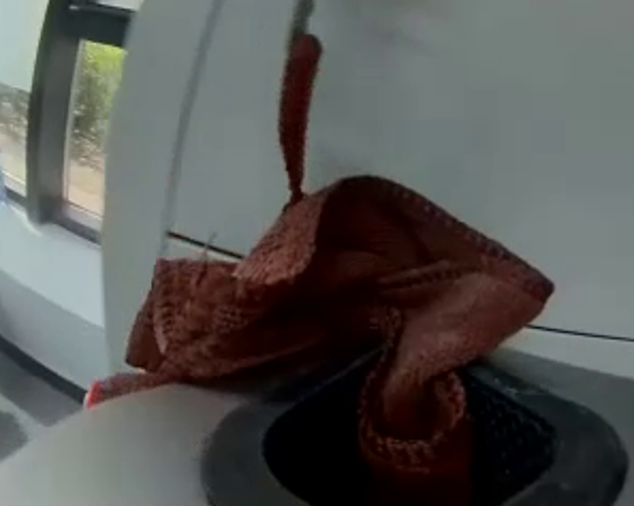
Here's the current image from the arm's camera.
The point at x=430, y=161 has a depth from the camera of 8.9cm.
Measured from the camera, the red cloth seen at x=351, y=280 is 9.9cm away.
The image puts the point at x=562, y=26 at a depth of 6.3cm.
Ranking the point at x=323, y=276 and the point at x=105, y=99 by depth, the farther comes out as the point at x=105, y=99.
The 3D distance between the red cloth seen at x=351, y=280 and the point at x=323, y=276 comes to 0.9cm.
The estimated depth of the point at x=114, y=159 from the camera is 10.7cm.
